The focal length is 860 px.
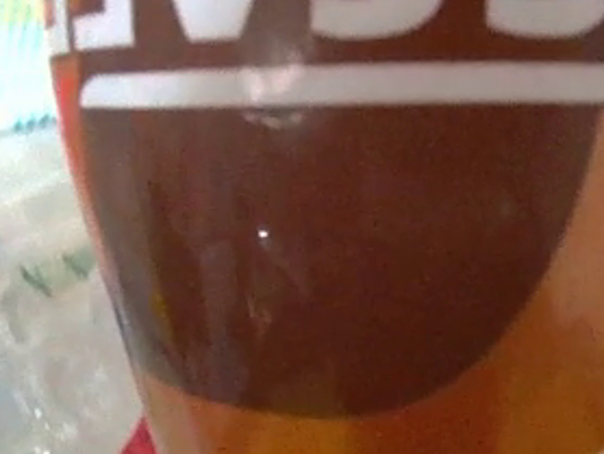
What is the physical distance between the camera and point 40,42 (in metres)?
0.622

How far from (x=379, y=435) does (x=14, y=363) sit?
430 millimetres

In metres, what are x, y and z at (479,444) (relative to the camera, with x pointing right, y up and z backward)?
(0.011, -0.013, -0.050)

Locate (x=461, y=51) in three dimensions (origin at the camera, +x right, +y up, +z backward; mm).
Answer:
(9, 9, -46)

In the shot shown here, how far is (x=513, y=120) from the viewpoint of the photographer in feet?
0.151

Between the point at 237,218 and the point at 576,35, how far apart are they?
0.85 inches

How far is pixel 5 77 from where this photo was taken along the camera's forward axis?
0.652m

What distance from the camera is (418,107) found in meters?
0.046

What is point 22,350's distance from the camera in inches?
18.17

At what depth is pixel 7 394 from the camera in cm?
43.1

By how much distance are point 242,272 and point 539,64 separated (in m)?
0.021

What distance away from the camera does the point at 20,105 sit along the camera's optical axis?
673mm

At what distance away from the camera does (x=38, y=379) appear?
1.434 feet

